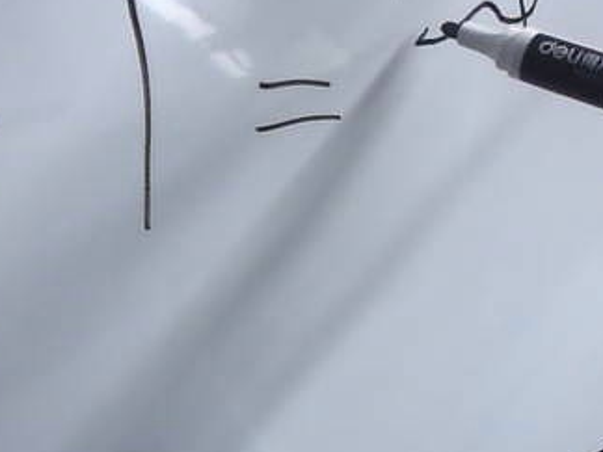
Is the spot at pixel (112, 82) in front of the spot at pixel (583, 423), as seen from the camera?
yes
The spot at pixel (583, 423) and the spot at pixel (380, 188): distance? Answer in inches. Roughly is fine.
The estimated distance from the spot at pixel (380, 188) to the spot at pixel (583, 423) is 11 inches.
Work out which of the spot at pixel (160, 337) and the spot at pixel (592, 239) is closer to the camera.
Between the spot at pixel (160, 337) and the spot at pixel (592, 239), the one that comes first in depth is the spot at pixel (160, 337).
